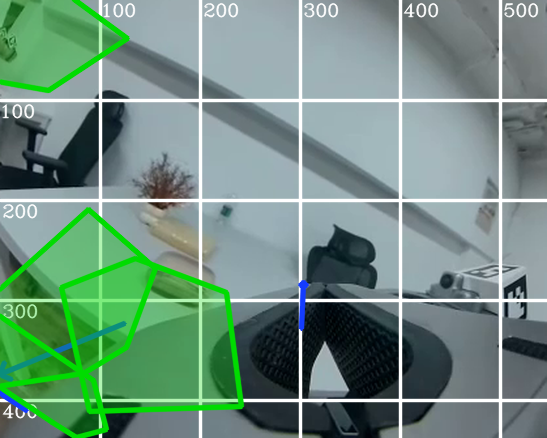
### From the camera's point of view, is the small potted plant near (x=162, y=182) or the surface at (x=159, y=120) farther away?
The surface at (x=159, y=120)

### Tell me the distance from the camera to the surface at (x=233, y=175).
123.4 centimeters

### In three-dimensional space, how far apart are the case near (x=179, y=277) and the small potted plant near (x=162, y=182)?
35.6 centimeters

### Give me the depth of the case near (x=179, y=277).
51.6 centimeters

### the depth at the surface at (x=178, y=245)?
70.8 centimeters

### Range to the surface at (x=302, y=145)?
122.4 centimeters

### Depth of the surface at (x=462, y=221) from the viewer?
130.5 centimeters

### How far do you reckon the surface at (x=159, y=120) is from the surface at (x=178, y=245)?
90.7 centimeters

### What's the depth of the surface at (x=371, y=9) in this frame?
89.0 centimeters

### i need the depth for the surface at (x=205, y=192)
124.2 centimeters

